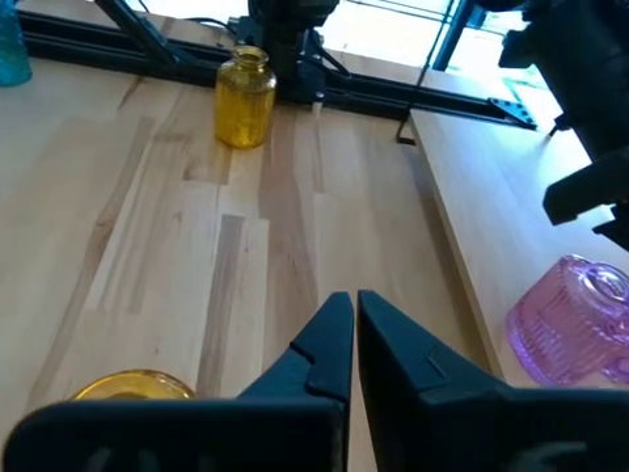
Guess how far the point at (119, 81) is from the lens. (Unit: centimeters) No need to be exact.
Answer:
Roughly 51 centimeters
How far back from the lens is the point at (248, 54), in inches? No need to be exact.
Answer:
Roughly 17 inches
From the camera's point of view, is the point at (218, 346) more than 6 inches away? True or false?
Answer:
True
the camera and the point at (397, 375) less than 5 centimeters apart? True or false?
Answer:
False
